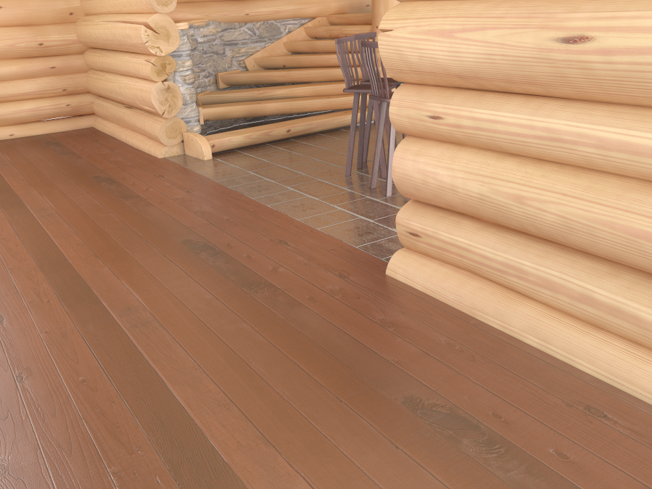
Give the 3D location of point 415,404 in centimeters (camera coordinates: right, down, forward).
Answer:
(39, 70, 279)

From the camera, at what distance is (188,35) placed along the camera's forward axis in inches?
334

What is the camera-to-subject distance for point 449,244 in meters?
3.67

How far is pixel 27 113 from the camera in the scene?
958 centimetres

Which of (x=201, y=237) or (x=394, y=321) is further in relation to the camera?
(x=201, y=237)

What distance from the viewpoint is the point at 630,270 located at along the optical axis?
9.38ft

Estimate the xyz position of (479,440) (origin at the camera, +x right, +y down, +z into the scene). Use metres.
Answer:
(0.61, 0.78, 2.54)

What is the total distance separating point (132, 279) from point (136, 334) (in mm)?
815

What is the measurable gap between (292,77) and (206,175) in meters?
2.89

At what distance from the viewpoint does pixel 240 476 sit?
2.43 meters

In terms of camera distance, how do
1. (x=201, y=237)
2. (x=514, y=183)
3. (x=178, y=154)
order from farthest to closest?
(x=178, y=154) > (x=201, y=237) > (x=514, y=183)

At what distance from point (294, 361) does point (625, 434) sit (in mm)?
1498

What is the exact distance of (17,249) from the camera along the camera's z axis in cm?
495

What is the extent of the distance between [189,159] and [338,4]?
389 cm

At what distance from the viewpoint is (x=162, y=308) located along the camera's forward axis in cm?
383

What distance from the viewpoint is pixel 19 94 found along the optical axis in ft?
31.1

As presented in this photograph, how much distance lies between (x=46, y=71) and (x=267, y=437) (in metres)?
8.66

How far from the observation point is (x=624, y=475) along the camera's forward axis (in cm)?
231

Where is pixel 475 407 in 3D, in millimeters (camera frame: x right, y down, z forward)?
(640, 697, 2748)

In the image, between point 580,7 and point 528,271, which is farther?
point 528,271

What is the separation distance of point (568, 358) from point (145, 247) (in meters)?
3.13

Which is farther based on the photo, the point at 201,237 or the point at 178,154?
the point at 178,154

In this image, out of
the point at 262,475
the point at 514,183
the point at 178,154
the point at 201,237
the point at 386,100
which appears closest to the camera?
the point at 262,475
